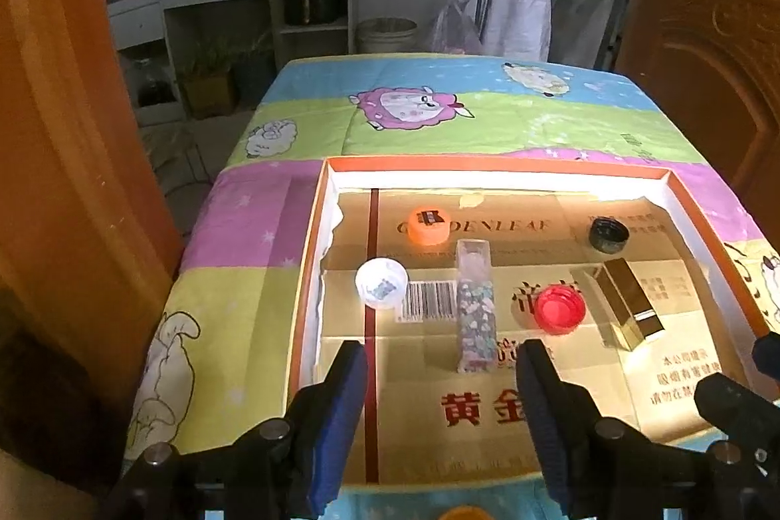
If you listed the objects in the order a Hebrew reader scans a line, which comes first, the black cap seen at (608,234) or the orange cap seen at (428,224)? Answer: the black cap
In the image, which direction should the orange cap seen at (428,224) be nudged to increase its distance from the black cap seen at (608,234), right or left? Answer: left
Suppose the white cap seen at (382,284) gets packed so it sits right over the red cap seen at (558,309). In the photo, does the white cap seen at (382,284) move left or right? Answer: right
